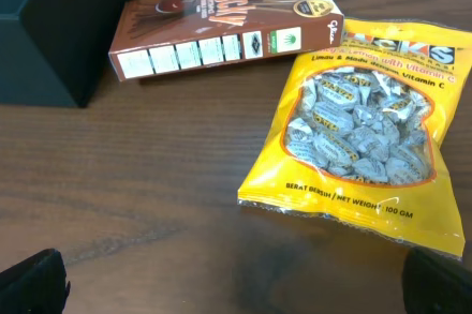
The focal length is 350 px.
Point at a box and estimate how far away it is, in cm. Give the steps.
Position in the image: (235, 24)
Edge pixels: (113, 42), (336, 7)
Span in pixels = sqrt((336 - 113)^2 + (42 - 7)^2) = 226 px
True span ≈ 14.3 cm
Depth = focal length * true span / span in pixels = 350 * 14.3 / 226 = 22.1 cm
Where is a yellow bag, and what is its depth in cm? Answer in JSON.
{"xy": [350, 165], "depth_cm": 17.9}
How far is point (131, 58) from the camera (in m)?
0.22
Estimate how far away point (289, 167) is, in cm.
18.3
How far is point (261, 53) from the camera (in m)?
0.22
